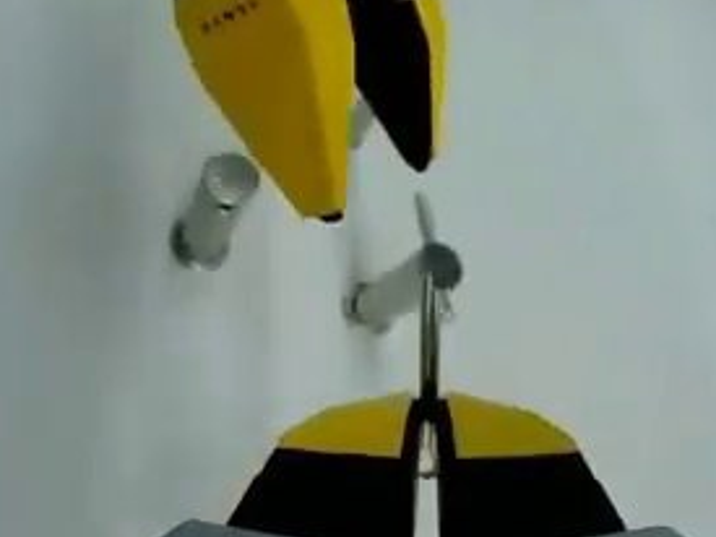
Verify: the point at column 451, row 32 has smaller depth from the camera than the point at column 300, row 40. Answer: No.
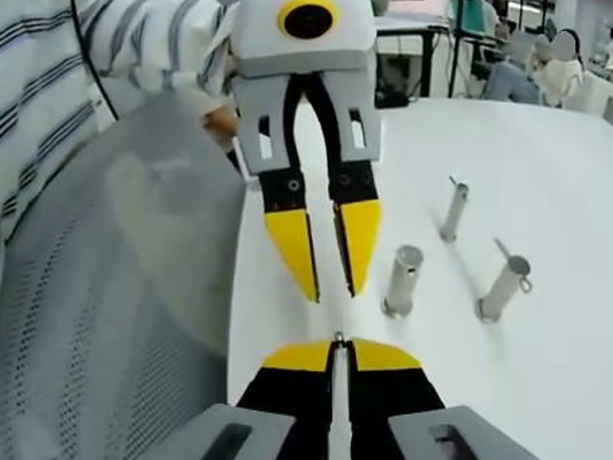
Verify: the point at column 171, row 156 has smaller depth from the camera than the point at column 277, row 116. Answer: No.
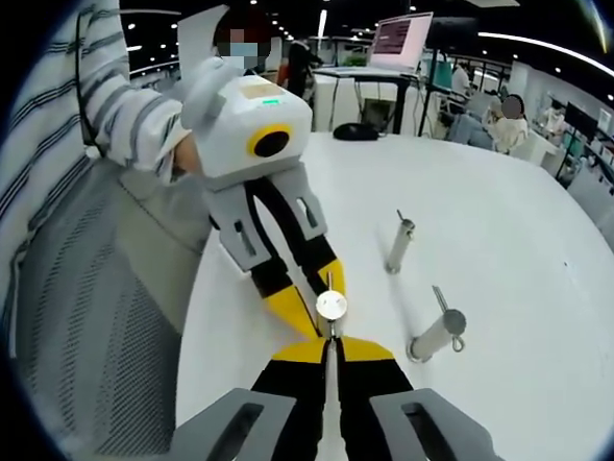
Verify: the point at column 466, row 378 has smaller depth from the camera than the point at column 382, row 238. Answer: Yes.
